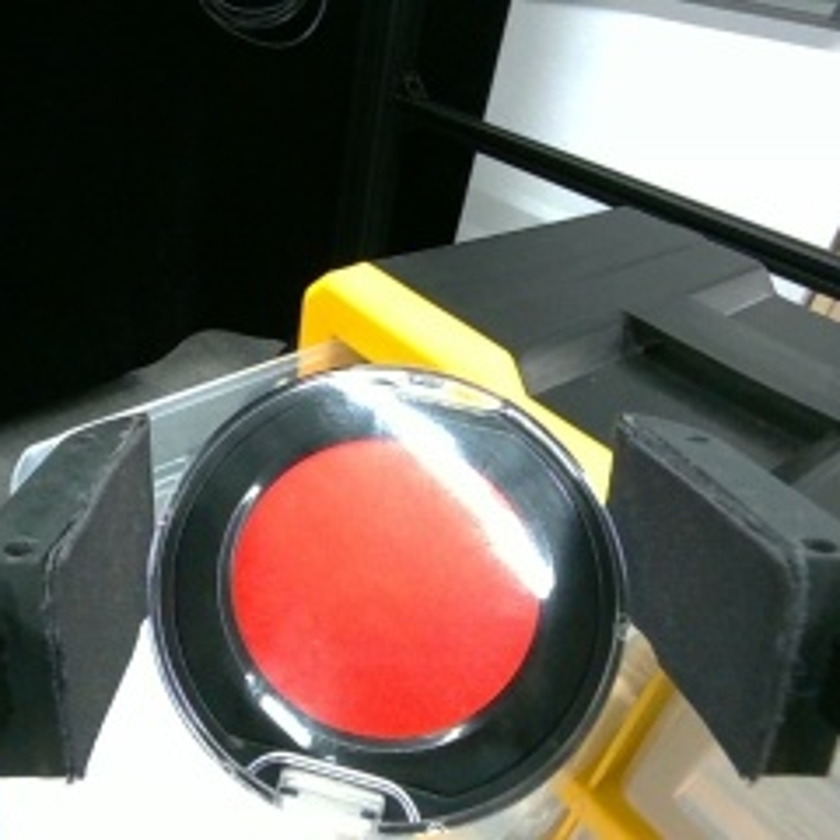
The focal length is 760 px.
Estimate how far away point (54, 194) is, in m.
1.251
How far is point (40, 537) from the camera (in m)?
0.072
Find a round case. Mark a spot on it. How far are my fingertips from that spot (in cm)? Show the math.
Where the fingertips would meet: at (377, 463), depth ≈ 11.2 cm
Round case: at (386, 593), depth ≈ 8.9 cm
Forward = object depth - fingertip depth = 8.9 - 11.2 = -2.3 cm
Right of the fingertips ≈ -0.1 cm
Down from the fingertips ≈ 1.4 cm
Total distance = sqrt(forward^2 + right^2 + down^2) = sqrt((-2.3)^2 + (-0.1)^2 + 1.4^2) = 2.7 cm
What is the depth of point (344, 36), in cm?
138.8
